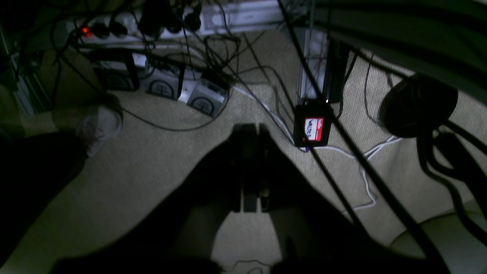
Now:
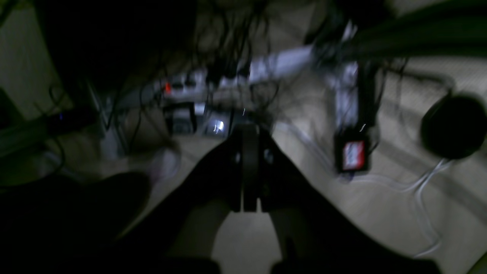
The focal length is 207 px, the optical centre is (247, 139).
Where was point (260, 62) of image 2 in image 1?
[215, 11]
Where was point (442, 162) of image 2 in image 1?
[393, 137]
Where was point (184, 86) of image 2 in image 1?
[110, 29]
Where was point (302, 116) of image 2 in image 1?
[264, 82]
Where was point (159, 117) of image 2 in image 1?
[84, 65]
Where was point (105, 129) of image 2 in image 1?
[15, 77]
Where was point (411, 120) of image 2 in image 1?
[374, 96]
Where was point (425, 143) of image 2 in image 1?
[383, 123]
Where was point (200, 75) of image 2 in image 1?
[130, 18]
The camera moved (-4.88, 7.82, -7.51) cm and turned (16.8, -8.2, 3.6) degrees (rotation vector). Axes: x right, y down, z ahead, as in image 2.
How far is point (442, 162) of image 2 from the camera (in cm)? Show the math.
Match in image 1: (393, 137)
Lens distortion: small
Corrected for the turn = (393, 137) rotated by (-16.8, 8.2, -3.6) degrees = (451, 191)
Disparity in y = 191 - 162 = 29 px
Pixels from centre = 191 - 139 = 52 px
Depth = (focal length * move down - pixels from centre * move ahead) / disparity = (207 * 7.82 - 52 * (-7.51)) / 29 = (1618.74 - (-390.52)) / 29 = 2009.26 / 29 = 69.3 cm
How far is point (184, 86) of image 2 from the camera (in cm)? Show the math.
Match in image 1: (110, 29)
Lens distortion: small
Corrected for the turn = (110, 29) rotated by (-16.8, 8.2, -3.6) degrees = (155, 109)
Disparity in x = 155 - 184 = -29 px
Pixels from centre = 155 - 247 = -92 px
Depth = (focal length * move right - pixels from centre * move ahead) / disparity = (207 * (-4.88) - (-92) * (-7.51)) / (-29) = (-1010.16 - 690.92) / (-29) = -1701.08 / (-29) = 58.7 cm
